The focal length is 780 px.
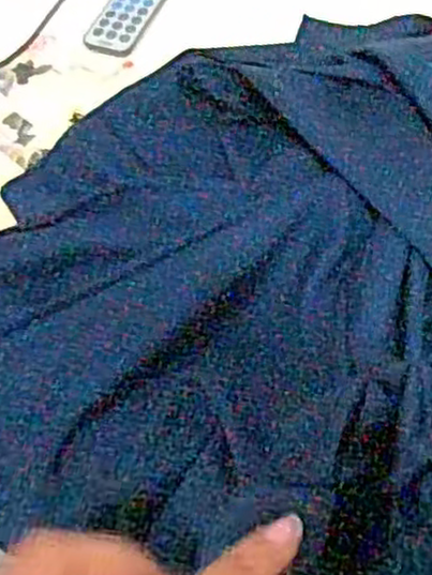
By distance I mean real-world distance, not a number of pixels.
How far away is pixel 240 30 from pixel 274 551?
1.340ft

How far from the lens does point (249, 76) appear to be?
49.2cm

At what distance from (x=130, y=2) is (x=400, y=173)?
286mm

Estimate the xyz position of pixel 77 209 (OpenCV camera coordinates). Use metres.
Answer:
(-0.082, -0.049, 0.484)

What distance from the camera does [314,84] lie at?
1.519 feet

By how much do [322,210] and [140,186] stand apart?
11.8cm

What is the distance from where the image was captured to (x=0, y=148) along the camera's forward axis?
1.773ft

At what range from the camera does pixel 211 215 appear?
449mm

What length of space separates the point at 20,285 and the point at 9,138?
12.5 centimetres

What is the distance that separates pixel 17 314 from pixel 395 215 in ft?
0.73

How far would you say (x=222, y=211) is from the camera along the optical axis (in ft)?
1.47

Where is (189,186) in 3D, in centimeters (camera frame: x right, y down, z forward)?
(-1.5, -6.0, 46.5)

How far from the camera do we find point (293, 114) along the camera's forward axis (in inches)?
17.95

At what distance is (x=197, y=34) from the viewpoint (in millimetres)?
566

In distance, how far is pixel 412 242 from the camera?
39.4 cm

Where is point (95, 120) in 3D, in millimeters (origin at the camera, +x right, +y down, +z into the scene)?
(-81, -115, 536)

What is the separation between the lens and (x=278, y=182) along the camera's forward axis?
43.9 cm

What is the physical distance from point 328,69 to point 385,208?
117 millimetres
